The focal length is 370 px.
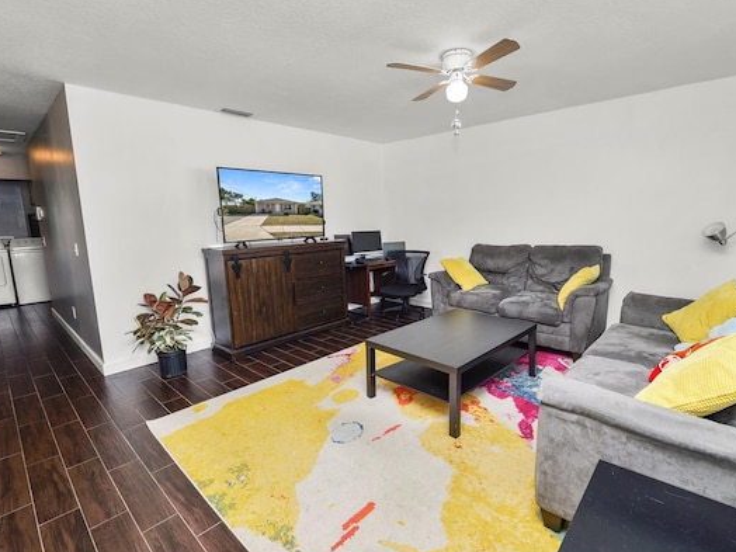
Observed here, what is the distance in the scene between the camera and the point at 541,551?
1398 millimetres

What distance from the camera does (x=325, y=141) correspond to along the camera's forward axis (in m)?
4.93

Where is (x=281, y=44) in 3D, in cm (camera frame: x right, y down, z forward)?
(-53, -145, 236)

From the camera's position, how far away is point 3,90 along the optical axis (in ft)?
10.4

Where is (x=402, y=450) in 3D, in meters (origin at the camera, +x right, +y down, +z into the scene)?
(0.20, 0.98, 2.07)

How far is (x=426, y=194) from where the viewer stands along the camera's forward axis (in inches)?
207

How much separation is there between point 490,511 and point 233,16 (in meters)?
2.79

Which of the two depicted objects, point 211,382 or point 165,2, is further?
point 211,382

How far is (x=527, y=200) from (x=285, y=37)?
10.3 ft

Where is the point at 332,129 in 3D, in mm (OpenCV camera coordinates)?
(-439, -1846, 4712)

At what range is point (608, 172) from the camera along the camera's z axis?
3.64 meters

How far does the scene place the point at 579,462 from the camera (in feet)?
4.41

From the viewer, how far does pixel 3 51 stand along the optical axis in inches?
96.5

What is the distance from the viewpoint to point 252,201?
12.7ft

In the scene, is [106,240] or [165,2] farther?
[106,240]

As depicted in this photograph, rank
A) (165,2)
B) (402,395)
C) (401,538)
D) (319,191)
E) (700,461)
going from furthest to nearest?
(319,191)
(402,395)
(165,2)
(401,538)
(700,461)

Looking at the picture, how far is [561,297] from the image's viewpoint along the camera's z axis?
3.35 m

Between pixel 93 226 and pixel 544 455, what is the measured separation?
12.1ft

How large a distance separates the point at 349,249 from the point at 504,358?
9.15 feet

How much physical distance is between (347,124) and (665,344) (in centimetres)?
378

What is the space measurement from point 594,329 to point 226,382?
3.23 meters

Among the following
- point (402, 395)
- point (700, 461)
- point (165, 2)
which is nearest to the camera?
point (700, 461)
